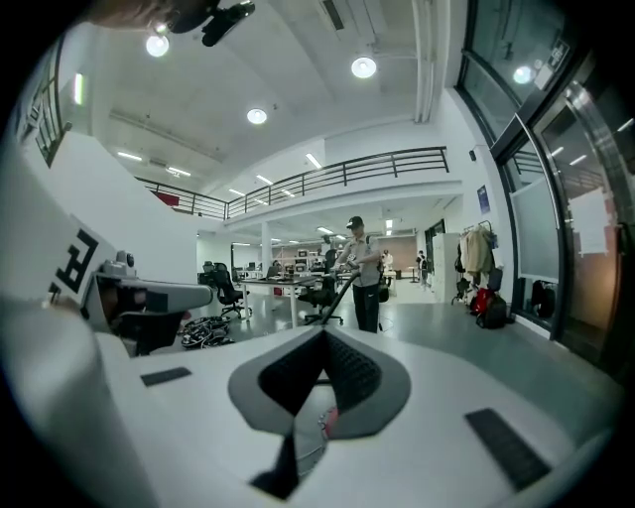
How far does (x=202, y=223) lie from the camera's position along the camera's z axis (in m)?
4.726

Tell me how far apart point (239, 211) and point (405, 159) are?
6.296 metres

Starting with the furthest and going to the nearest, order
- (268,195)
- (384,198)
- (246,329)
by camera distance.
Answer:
(268,195), (384,198), (246,329)

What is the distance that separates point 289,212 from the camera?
13.939 ft

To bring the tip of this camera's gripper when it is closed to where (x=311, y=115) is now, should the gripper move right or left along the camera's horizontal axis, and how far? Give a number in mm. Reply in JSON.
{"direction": "left", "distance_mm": 338}

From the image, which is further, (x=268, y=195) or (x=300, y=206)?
(x=268, y=195)

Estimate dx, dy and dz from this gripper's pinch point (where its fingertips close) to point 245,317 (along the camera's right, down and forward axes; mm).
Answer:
(-1537, 1249, 2573)

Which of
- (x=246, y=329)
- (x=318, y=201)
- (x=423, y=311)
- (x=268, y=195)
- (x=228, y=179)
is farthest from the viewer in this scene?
(x=228, y=179)

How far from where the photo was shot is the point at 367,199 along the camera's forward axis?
337.5cm

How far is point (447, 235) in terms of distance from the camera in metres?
3.012

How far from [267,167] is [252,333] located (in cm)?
710.4

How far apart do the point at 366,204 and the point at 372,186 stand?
490 mm

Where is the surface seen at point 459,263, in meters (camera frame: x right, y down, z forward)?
(2.918, 0.235, 2.513)

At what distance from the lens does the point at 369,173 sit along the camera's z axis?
3.571 metres

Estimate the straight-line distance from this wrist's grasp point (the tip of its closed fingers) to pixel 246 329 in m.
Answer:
2.659

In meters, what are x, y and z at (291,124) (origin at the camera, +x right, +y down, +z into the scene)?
(-1.002, -4.115, 3.897)

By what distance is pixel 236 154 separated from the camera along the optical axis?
5.067 metres

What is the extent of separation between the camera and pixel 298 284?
2.167 metres

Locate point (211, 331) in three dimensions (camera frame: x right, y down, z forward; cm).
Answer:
(-155.2, 111.9, 167.4)

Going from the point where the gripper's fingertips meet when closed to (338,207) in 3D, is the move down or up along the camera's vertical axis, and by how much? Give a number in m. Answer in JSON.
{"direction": "up", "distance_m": 1.204}

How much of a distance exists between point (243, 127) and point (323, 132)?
2880 millimetres

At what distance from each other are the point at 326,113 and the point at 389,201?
128.40 inches

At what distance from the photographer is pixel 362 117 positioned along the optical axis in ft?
11.143

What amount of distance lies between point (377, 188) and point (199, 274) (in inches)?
279.72

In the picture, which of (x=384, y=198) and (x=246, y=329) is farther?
(x=384, y=198)

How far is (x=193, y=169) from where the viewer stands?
5.529m

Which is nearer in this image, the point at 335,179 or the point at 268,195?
the point at 335,179
